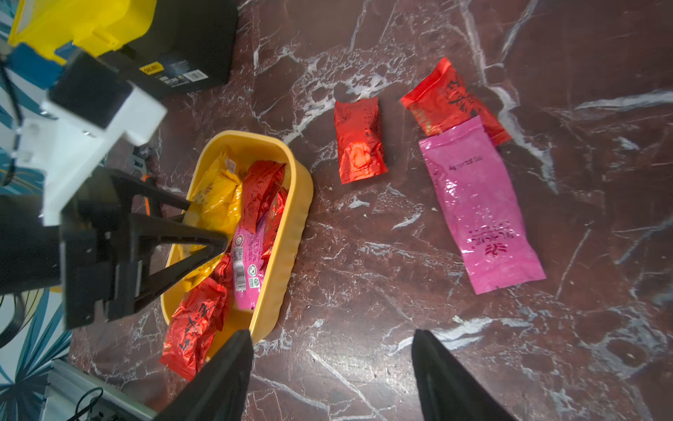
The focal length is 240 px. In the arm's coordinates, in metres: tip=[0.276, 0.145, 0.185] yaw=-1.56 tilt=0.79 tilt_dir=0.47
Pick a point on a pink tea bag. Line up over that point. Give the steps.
Pink tea bag: pixel (466, 167)
Where the gripper would land: (399, 295)
Gap right in the image ≈ 0.070 m
Gap up in the image ≈ 0.106 m
Image right, in the arm's axes = (cos(yaw), sin(yaw)) = (cos(-1.56), sin(-1.56)) = (0.011, -1.000)
Image up, in the arm's axes = (-sin(yaw), cos(yaw)) = (1.000, 0.011)
Move = gap right × image right + gap up × image up = 0.070 × (0.011, -1.000) + 0.106 × (1.000, 0.011) = (0.107, -0.069) m
Target = tip + move = (0.276, 0.145) + (0.107, -0.069) = (0.383, 0.076) m
Length of the move = √(0.107² + (-0.069)²) = 0.127 m
Already lined up (within 0.02 m)? 0.127 ≥ 0.02, so no
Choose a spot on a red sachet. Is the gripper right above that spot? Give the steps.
Red sachet: pixel (440, 101)
Where the gripper would land: (399, 295)
Gap right in the image ≈ 0.055 m
Gap up in the image ≈ 0.174 m
Image right, in the arm's axes = (cos(yaw), sin(yaw)) = (cos(-1.56), sin(-1.56)) = (0.011, -1.000)
Image up, in the arm's axes = (-sin(yaw), cos(yaw)) = (1.000, 0.011)
Move = gap right × image right + gap up × image up = 0.055 × (0.011, -1.000) + 0.174 × (1.000, 0.011) = (0.175, -0.053) m
Target = tip + move = (0.276, 0.145) + (0.175, -0.053) = (0.451, 0.092) m
Length of the move = √(0.175² + (-0.053)²) = 0.183 m
Lined up (within 0.02 m)? 0.183 ≥ 0.02, so no
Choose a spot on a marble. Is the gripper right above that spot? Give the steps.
Marble: pixel (564, 344)
Where the gripper would land: (399, 295)
Gap right in the image ≈ 0.130 m
Gap up in the image ≈ -0.029 m
Image right, in the arm's axes = (cos(yaw), sin(yaw)) = (cos(-1.56), sin(-1.56)) = (0.011, -1.000)
Image up, in the arm's axes = (-sin(yaw), cos(yaw)) = (1.000, 0.011)
Move = gap right × image right + gap up × image up = 0.130 × (0.011, -1.000) + (-0.029) × (1.000, 0.011) = (-0.028, -0.130) m
Target = tip + move = (0.276, 0.145) + (-0.028, -0.130) = (0.248, 0.015) m
Length of the move = √((-0.028)² + (-0.130)²) = 0.133 m
Lined up (within 0.02 m)? 0.133 ≥ 0.02, so no
